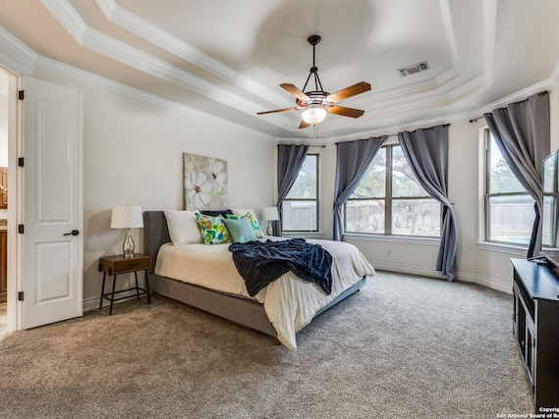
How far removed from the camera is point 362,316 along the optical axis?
10.2 feet

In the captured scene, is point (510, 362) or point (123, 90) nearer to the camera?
point (510, 362)

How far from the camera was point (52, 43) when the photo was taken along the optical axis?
2534 millimetres

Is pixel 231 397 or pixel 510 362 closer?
pixel 231 397

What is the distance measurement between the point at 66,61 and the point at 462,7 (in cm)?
375

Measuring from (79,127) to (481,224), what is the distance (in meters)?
5.46

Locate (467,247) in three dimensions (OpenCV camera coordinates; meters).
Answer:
(2.90, 0.60, 4.59)

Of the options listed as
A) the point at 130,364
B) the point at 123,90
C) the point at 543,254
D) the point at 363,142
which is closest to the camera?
the point at 130,364

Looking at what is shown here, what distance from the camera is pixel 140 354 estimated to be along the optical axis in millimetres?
2226

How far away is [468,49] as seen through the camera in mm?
3112

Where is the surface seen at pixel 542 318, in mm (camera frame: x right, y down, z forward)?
(1489, 619, 1701)

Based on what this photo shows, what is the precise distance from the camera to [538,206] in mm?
3544

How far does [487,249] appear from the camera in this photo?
4.33 meters

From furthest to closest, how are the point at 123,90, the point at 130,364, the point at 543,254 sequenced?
the point at 123,90, the point at 543,254, the point at 130,364

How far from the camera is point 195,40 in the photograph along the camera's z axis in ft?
9.71

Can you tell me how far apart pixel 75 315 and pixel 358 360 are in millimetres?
2813

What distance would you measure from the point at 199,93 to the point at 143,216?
5.75 ft

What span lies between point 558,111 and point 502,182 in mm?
1154

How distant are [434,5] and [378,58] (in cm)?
93

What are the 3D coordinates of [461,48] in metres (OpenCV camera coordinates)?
(1.90, -1.69, 3.10)

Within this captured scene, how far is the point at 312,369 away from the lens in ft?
6.86

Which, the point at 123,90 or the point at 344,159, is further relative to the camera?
the point at 344,159

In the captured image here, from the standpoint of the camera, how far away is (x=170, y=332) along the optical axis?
2.64m
